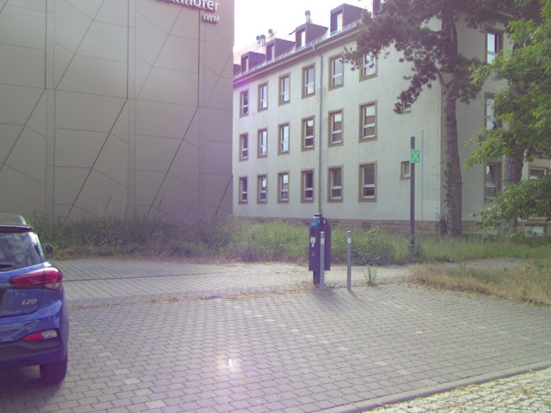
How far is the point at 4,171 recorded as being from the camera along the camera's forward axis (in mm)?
16280

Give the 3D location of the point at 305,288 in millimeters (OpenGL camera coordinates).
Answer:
(549, -1475, -9960)

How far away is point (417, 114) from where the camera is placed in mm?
28297

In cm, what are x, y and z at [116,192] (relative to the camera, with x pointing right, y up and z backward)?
(-554, 47, -1824)

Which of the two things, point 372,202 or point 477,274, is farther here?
point 372,202

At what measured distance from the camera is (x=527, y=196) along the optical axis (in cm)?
1141

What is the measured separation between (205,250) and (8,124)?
768cm

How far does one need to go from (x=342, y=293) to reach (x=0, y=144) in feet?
40.4

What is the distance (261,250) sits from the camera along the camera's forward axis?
1476cm

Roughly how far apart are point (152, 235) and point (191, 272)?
435 cm

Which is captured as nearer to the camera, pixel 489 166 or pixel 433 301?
pixel 433 301

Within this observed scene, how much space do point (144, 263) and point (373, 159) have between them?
820 inches

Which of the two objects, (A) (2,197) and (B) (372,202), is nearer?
(A) (2,197)

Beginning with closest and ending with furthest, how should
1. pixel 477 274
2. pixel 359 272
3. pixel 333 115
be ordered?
pixel 477 274 < pixel 359 272 < pixel 333 115

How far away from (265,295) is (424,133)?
68.9 feet

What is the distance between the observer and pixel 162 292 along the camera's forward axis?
29.6ft

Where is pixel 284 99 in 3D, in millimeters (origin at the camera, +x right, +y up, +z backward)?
(608, 7459, -38614)

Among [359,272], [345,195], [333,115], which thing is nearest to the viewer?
[359,272]

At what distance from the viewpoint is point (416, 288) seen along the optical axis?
10.5 meters

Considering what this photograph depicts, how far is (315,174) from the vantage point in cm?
3553

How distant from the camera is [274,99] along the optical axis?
39.7 m

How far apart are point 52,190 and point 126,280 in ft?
28.1

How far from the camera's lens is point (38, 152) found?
16.9 m
